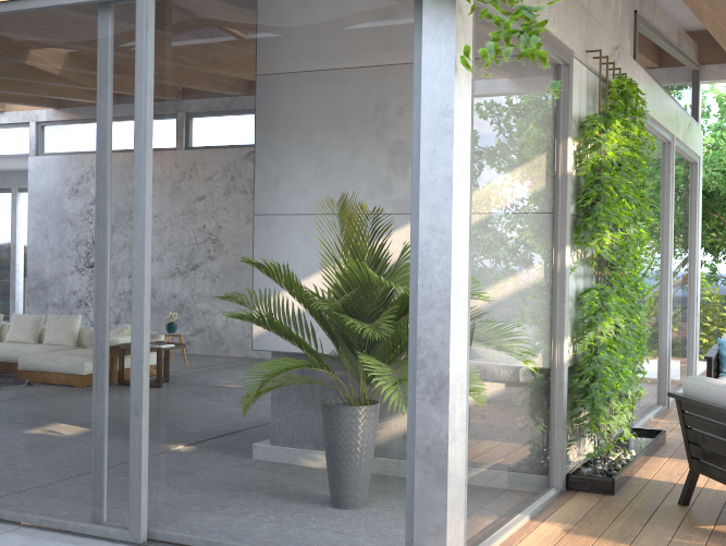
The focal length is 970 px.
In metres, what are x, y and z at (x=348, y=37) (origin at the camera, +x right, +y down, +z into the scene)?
(-0.06, -1.05, 4.32)

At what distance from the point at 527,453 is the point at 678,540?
886mm

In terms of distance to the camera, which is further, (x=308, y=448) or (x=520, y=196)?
(x=520, y=196)

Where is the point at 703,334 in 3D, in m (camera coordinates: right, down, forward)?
(5.37, 0.96, 15.08)

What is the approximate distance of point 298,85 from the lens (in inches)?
175

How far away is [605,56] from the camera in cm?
617

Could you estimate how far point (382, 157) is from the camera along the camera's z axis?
4250mm

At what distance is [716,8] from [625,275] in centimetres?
279

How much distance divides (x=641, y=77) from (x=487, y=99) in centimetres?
368

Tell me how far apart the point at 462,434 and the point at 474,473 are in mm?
406

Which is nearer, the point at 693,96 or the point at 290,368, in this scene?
the point at 290,368

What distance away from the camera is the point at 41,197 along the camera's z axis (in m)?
5.02

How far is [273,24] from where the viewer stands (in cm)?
450

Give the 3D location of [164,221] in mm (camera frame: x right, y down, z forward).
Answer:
(-974, -252, 4778)

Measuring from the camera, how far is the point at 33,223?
5049 millimetres

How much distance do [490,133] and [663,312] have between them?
5323 mm

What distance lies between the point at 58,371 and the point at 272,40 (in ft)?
6.57

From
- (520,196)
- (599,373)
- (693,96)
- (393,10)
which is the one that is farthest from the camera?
(693,96)

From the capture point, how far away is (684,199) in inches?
409

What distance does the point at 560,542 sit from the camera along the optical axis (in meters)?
4.76

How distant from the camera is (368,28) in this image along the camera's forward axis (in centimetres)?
428

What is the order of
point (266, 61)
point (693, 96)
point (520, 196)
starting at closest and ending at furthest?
point (266, 61)
point (520, 196)
point (693, 96)

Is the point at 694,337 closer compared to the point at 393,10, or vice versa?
the point at 393,10
